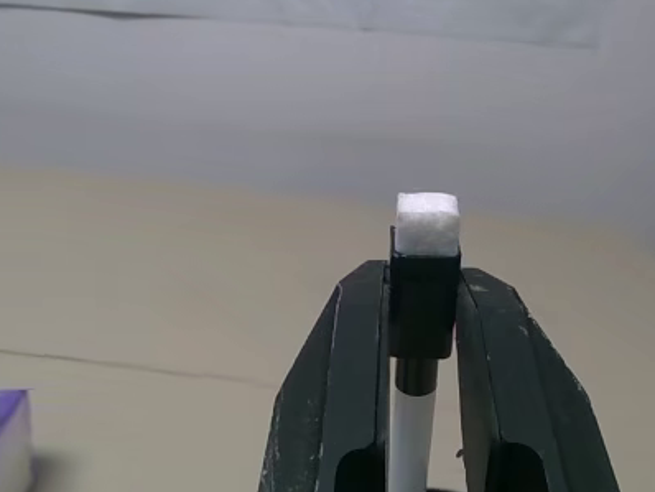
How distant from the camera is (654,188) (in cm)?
132.9

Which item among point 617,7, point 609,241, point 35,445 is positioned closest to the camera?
point 35,445

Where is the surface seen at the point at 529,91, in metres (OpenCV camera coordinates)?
(0.405, -0.310, 1.278)

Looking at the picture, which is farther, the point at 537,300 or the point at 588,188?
the point at 588,188

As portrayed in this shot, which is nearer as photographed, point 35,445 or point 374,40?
point 35,445

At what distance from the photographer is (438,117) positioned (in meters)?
1.323

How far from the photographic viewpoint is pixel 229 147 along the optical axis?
1414 mm

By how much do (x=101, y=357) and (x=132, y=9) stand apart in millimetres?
1004

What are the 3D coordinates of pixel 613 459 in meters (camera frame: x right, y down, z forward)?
(0.191, 0.143, 0.427)

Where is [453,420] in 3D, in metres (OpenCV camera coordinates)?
(0.089, 0.124, 0.459)

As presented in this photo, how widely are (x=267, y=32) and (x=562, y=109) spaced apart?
2.014ft

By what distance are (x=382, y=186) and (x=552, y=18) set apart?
475mm

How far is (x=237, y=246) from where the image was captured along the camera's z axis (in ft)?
2.691

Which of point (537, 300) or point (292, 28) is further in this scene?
point (292, 28)

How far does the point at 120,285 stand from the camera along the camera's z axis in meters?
0.665

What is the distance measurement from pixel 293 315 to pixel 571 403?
54.3cm

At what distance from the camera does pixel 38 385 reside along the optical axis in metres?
0.475

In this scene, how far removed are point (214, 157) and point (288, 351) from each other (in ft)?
3.106

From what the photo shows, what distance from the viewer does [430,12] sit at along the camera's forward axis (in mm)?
1239

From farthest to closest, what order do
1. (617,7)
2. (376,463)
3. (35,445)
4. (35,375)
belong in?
1. (617,7)
2. (35,375)
3. (35,445)
4. (376,463)

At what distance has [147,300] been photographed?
0.632 m

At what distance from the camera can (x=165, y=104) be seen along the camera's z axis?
54.91 inches

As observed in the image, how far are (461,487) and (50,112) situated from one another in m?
1.336
